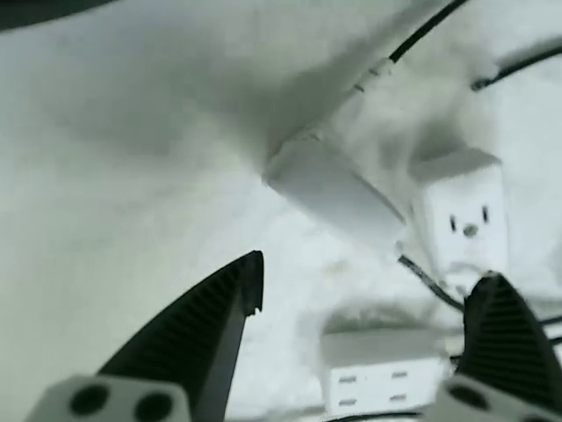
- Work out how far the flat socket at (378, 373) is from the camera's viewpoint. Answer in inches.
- ~6.6 in
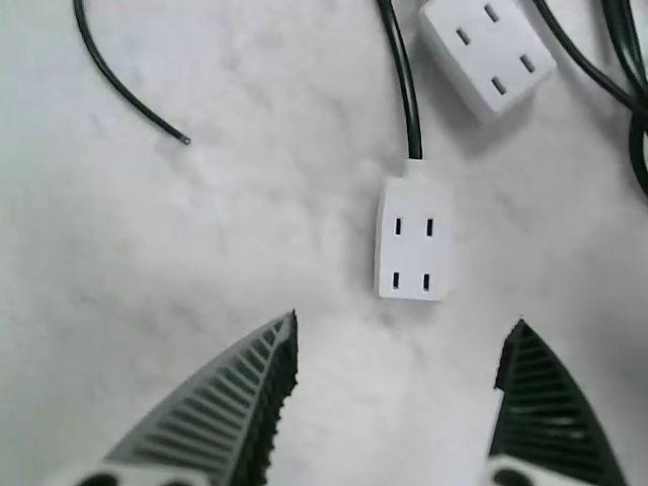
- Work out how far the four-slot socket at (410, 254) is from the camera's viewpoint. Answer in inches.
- ~7.1 in
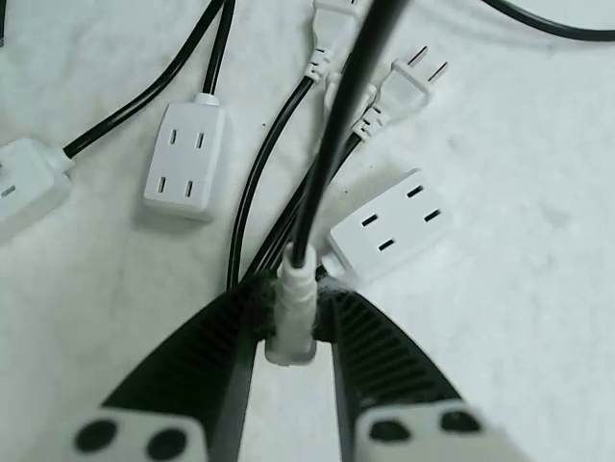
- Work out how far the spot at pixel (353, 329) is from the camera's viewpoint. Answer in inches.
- ~4.4 in
